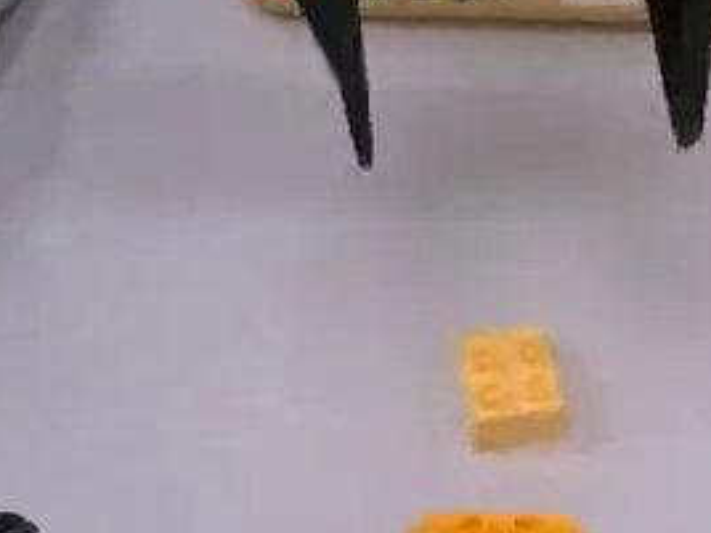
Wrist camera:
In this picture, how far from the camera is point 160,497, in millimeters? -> Point 160,497 sits about 366 mm away.
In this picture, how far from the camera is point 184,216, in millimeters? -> Point 184,216 sits about 456 mm away.
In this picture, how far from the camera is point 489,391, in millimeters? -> Point 489,391 sits about 355 mm away.
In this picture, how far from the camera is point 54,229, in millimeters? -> Point 54,229 sits about 457 mm away.
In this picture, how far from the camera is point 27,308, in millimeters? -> Point 27,308 sits about 429 mm away.
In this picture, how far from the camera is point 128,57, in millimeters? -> Point 128,57 sits about 537 mm away.
